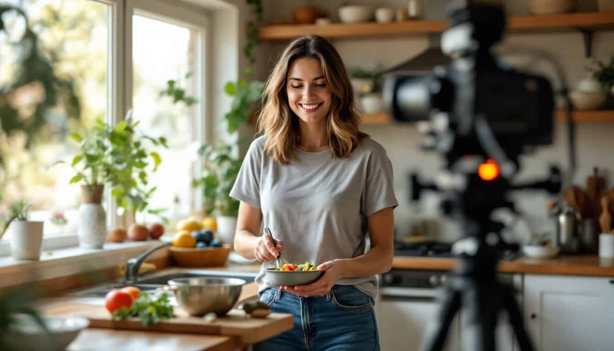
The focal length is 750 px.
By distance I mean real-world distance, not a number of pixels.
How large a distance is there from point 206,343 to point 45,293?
39.5 inches

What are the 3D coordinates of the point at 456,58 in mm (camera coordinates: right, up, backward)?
(218, 170, -1087)

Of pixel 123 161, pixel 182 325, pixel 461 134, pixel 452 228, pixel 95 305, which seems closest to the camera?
pixel 461 134

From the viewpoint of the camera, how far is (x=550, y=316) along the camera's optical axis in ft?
10.8

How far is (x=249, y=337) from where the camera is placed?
1645 mm

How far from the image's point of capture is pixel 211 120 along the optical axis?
3.93 m

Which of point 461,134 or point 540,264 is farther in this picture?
point 540,264

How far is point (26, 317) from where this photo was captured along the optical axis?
646 mm

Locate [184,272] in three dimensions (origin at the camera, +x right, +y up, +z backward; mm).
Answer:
(-501, -396, -3043)

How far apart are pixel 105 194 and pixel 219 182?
70cm

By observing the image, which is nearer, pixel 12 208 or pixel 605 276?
pixel 12 208

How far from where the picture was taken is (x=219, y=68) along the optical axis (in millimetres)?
3885

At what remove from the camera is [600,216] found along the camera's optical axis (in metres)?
3.74

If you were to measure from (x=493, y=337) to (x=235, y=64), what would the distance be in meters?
3.01

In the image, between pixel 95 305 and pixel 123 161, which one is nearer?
pixel 95 305

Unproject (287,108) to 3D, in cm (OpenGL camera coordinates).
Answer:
(-5, 18, -201)

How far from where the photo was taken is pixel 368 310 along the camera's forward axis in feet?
6.14

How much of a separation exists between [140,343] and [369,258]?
0.59 meters

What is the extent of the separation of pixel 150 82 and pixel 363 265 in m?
1.85

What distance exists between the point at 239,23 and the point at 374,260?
7.51ft

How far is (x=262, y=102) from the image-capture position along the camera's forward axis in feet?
7.64

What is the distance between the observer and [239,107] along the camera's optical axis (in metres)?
3.71

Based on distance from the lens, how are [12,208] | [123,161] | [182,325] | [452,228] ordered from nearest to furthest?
[12,208] < [182,325] < [123,161] < [452,228]
